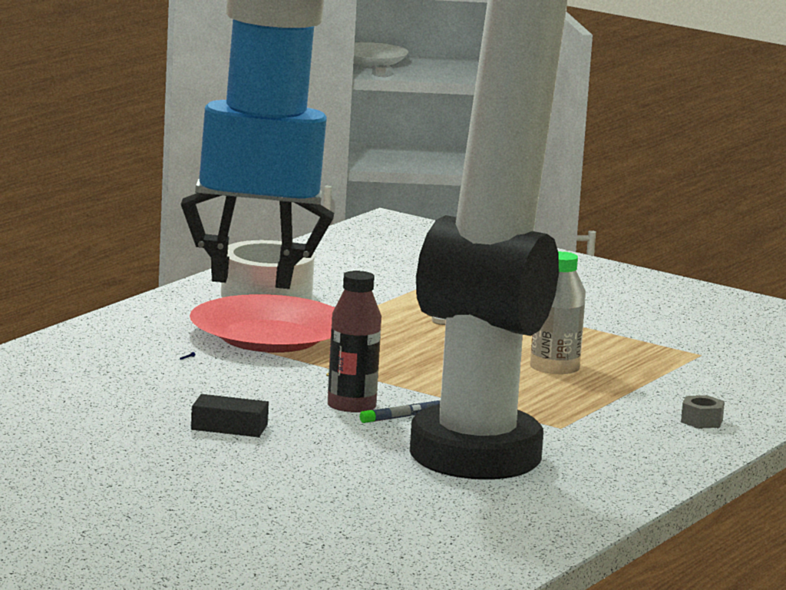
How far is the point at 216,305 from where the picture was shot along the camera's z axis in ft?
10.52

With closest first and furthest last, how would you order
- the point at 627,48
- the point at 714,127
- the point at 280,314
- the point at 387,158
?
the point at 280,314
the point at 387,158
the point at 714,127
the point at 627,48

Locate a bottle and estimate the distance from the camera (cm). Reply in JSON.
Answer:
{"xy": [355, 346], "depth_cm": 293.9}

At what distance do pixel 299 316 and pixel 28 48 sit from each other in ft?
13.62

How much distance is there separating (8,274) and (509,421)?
2.80 m

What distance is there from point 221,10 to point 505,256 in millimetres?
1837

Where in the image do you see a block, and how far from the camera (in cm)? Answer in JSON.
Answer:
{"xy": [229, 415], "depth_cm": 287.4}

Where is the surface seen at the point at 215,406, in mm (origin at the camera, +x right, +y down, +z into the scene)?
(-167, 105, 2878)

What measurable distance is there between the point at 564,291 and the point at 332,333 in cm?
26.9

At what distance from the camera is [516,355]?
2.81 metres

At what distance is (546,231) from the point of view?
450.0 cm

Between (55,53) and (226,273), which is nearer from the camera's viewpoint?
(226,273)

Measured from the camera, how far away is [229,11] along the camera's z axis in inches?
90.62

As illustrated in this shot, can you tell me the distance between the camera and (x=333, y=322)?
116.05 inches

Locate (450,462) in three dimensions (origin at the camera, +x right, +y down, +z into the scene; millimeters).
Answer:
(53, 153, 2798)

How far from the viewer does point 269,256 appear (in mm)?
3332

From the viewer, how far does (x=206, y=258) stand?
15.182ft

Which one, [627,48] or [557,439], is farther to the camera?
[627,48]

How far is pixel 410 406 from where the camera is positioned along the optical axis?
9.689 ft
